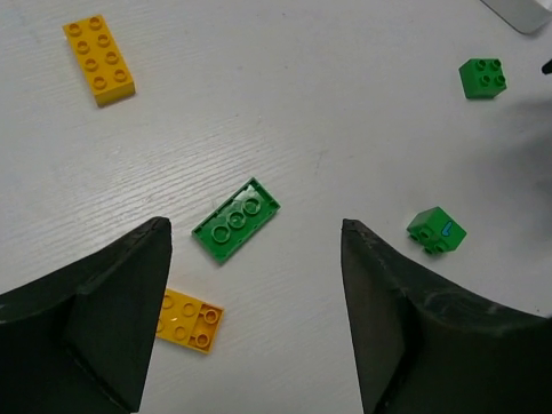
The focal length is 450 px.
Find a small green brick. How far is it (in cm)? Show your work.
Location: (482, 79)
Edges: (461, 78), (505, 78)
Span in the image = 505 - 461 = 44 px
Real span ≈ 3.9 cm
Distance from the camera = focal length * real span / span in the image = 450 * 3.9 / 44 = 39.9 cm
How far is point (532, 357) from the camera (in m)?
0.044
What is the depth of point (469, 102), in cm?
42.4
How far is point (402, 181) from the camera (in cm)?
38.7
